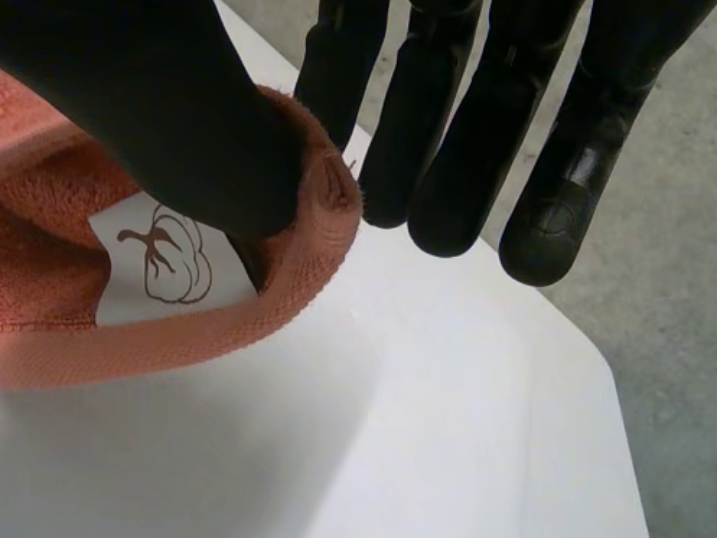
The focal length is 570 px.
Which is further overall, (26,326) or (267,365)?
(267,365)

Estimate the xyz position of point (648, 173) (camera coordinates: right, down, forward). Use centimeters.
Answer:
(32.0, -10.5, 62.1)

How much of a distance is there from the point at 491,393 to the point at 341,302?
5.27 inches

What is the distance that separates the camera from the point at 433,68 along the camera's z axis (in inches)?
5.75

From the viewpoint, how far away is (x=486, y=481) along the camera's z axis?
1.048ft

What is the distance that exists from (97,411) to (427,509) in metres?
0.16

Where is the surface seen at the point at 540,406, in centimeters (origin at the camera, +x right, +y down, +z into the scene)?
(14.2, 10.7, 44.1)

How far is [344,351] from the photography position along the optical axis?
31.1 cm

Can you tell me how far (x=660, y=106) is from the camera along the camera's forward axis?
597mm

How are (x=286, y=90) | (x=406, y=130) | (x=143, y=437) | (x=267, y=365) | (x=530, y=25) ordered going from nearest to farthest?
(x=530, y=25) < (x=406, y=130) < (x=143, y=437) < (x=267, y=365) < (x=286, y=90)

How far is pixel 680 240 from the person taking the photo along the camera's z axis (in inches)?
24.92

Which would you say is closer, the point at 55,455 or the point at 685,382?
the point at 55,455

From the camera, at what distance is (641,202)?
633 mm

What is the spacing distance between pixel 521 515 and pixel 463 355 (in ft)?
0.39

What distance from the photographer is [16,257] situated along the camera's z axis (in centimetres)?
17.3

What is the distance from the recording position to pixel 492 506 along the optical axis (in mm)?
308

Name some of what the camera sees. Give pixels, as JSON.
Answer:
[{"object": "hem", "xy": [318, 217]}, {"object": "white label", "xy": [157, 251]}]
